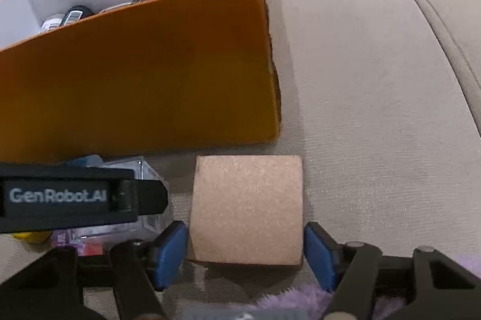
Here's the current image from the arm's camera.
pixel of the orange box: (121, 86)
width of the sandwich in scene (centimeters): Not in this picture.
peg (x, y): Not in frame.
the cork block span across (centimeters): 4.8
